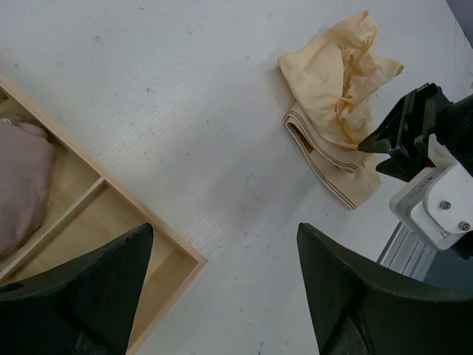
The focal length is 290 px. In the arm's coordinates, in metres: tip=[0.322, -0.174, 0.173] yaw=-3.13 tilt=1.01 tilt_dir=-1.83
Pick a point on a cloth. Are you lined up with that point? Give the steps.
Cloth: pixel (25, 148)
Where the gripper would land if lowered vertically: (169, 219)
Offset right in the picture ≈ -0.117 m
Offset up in the picture ≈ 0.055 m
Picture right, in the arm's axes = (cos(yaw), sin(yaw)) = (cos(-3.13), sin(-3.13)) = (-1.000, -0.012)
Picture up, in the arm's axes = (-sin(yaw), cos(yaw)) = (0.012, -1.000)
Move = offset right × picture right + offset up × picture up = -0.117 × (-1.000, -0.012) + 0.055 × (0.012, -1.000) = (0.118, -0.054) m
New position = tip + move = (0.322, -0.174) + (0.118, -0.054) = (0.440, -0.228) m
Distance to move = √(0.118² + (-0.054)²) = 0.130 m
Lined up (within 0.02 m)? 0.130 ≥ 0.02, so no
